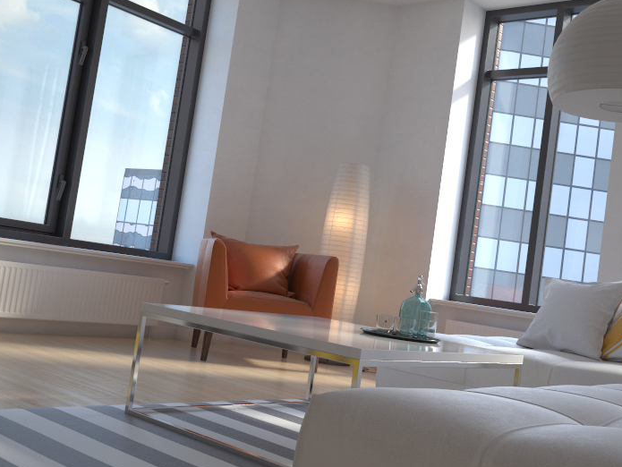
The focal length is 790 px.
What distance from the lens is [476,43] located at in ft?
21.1

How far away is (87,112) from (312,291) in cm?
209

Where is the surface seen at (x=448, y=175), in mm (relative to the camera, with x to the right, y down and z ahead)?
(1087, -456, 6265)

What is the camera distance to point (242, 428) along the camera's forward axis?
311 cm

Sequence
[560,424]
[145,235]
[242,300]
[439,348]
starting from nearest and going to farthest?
[560,424]
[439,348]
[242,300]
[145,235]

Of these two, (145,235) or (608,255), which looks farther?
(145,235)

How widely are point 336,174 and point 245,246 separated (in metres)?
1.03

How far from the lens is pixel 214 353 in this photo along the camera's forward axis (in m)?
5.62

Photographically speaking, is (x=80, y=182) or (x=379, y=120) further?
(x=379, y=120)

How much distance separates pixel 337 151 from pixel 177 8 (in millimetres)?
1749

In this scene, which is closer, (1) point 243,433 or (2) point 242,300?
(1) point 243,433

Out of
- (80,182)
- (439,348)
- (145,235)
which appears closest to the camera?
(439,348)

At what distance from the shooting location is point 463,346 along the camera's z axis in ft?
10.6

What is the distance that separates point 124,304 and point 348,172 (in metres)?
1.95

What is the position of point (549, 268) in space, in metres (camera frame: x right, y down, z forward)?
(1.80, 0.27, 6.01)

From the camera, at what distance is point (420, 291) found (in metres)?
3.30

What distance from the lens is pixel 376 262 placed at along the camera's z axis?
6.49 meters

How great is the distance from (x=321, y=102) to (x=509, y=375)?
3.54m

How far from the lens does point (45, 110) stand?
18.4 feet

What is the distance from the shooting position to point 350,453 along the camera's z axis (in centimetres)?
152

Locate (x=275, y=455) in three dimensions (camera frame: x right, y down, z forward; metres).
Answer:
(-0.12, 0.77, 2.75)

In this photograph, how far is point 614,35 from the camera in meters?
2.86

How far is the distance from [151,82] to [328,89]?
4.76 feet
